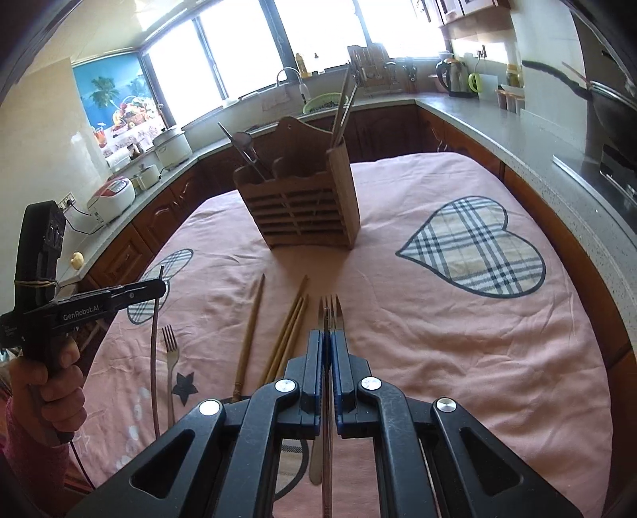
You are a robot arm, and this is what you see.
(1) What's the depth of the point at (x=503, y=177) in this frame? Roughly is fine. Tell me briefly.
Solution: The depth is 38 centimeters.
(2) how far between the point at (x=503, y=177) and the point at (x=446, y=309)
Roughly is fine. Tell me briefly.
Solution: Approximately 38 centimeters.
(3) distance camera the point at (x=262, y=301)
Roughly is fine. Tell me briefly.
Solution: About 29 centimeters from the camera.
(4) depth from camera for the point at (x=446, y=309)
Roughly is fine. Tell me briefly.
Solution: It's roughly 21 centimeters from the lens.
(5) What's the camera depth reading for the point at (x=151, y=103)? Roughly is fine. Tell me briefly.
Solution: About 138 centimeters.
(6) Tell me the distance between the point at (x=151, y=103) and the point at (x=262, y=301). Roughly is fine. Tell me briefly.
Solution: Just about 241 centimeters.
